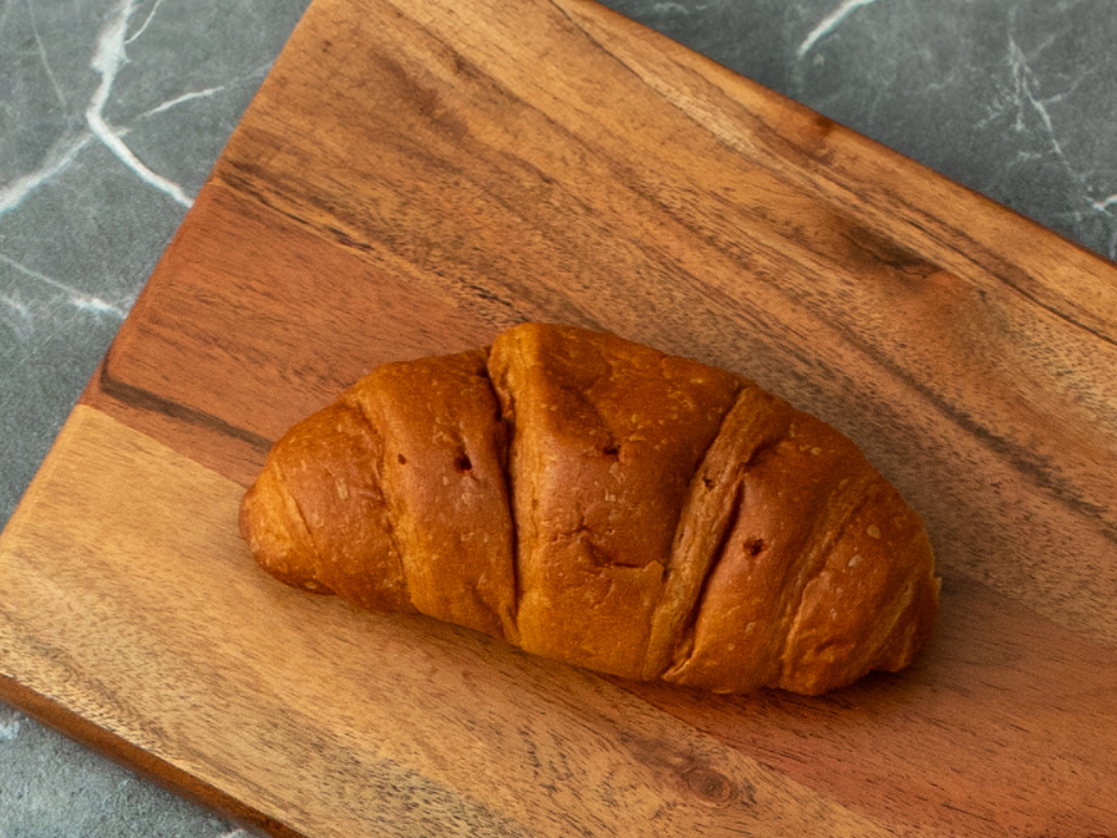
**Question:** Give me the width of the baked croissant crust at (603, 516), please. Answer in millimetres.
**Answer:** 66

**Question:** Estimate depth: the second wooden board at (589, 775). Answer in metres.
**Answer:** 0.608

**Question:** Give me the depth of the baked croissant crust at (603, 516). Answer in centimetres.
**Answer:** 58.4

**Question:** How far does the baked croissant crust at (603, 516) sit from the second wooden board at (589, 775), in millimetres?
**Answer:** 59

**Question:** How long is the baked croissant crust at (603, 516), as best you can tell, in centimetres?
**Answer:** 13.7

